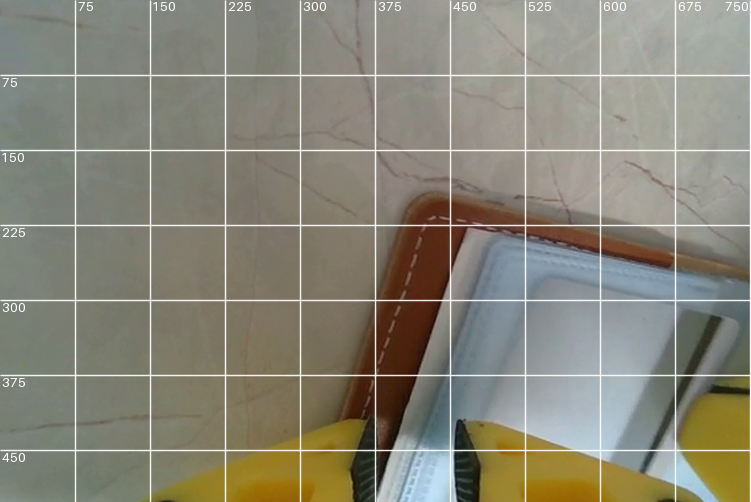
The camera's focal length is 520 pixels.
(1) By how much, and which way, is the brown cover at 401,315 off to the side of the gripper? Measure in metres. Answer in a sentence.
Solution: It's 0.003 m to the left.
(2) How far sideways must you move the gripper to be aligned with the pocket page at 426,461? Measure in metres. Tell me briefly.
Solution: Should be 0.002 m to the right.
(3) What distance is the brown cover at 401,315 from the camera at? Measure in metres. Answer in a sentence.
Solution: I'd say 0.088 m.
